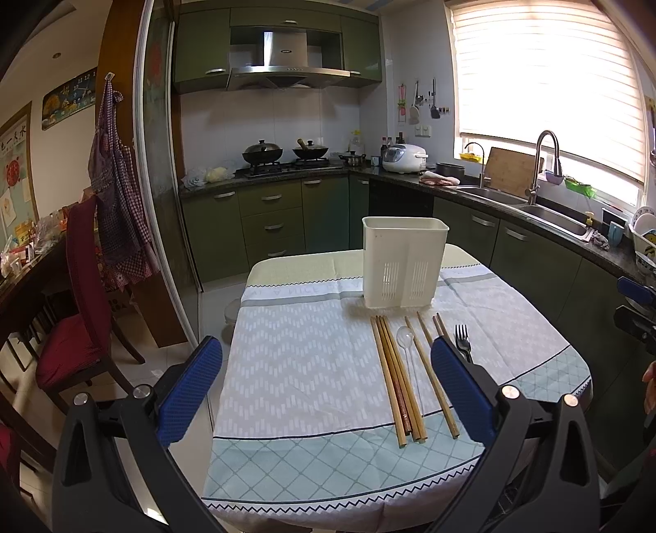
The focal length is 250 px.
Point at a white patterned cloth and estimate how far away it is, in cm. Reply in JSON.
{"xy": [306, 450], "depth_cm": 22.9}
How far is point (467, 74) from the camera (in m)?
1.163
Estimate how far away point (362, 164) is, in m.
2.169
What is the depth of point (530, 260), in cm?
75.7
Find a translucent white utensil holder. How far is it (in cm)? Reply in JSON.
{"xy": [404, 249], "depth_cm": 39.9}
